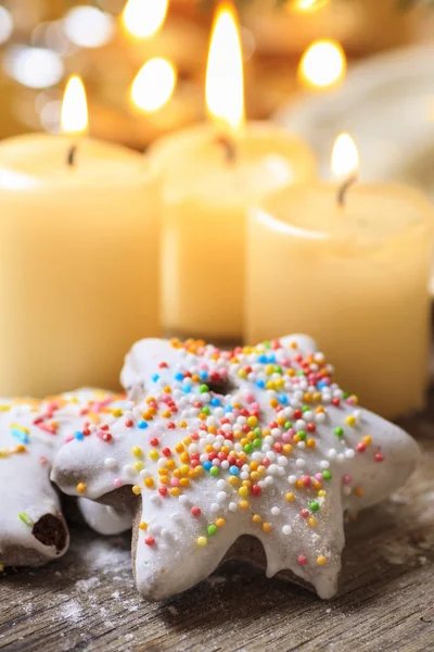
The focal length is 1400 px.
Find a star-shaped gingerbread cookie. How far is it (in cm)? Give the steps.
Location: (238, 460)
Edge pixels: (55, 463), (417, 456)
Span in pixels = sqrt((417 - 55)**2 + (463 - 456)**2) = 362 px
Real span ~ 7.7 cm
Depth = focal length * real span / span in pixels = 1400 * 7.7 / 362 = 29.8 cm
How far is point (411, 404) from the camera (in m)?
0.36
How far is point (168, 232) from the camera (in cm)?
38.6
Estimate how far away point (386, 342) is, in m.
0.35
